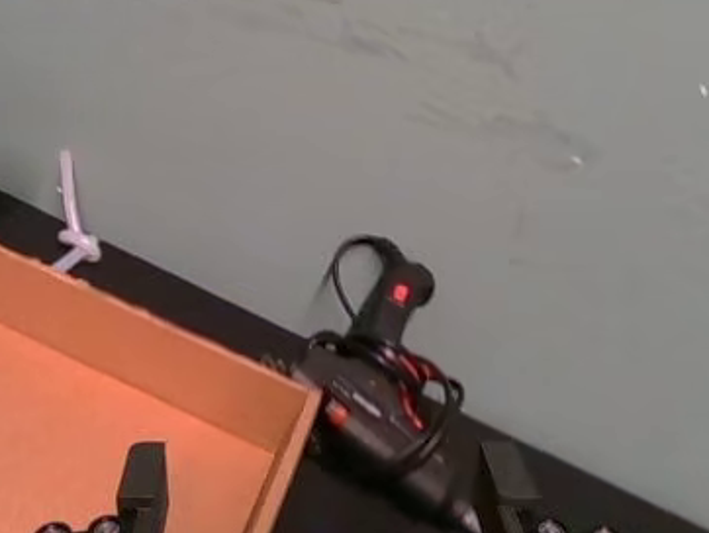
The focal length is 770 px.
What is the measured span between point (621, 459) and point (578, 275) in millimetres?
113

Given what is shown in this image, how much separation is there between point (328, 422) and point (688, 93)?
0.22 metres

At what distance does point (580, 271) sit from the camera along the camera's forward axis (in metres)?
0.41

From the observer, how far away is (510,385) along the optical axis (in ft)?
1.44

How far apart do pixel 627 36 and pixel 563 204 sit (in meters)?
0.09

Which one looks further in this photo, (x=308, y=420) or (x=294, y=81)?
(x=294, y=81)

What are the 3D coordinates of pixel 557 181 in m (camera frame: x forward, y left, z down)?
(0.389, -0.100, -0.043)

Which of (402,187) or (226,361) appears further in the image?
(402,187)

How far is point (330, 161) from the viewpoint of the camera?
0.41 m

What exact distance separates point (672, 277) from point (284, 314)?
0.21 m

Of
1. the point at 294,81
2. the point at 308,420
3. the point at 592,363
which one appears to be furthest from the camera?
the point at 592,363

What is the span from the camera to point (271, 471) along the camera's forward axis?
0.34 m

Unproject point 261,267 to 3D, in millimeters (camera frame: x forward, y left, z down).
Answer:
(444, 54, 0)

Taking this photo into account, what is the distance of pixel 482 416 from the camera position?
44.9 cm

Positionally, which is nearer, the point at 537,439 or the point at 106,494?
the point at 106,494

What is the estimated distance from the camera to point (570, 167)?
38.5 cm

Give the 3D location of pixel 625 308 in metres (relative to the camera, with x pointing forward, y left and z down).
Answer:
(0.407, -0.138, 0.021)

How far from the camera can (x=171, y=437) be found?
1.101 feet

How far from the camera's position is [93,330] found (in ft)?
1.14

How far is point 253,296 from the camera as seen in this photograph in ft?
1.48

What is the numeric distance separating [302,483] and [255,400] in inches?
1.65

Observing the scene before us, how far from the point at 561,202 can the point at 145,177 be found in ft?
0.75

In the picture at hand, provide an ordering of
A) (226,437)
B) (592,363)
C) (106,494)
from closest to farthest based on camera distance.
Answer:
(106,494) → (226,437) → (592,363)
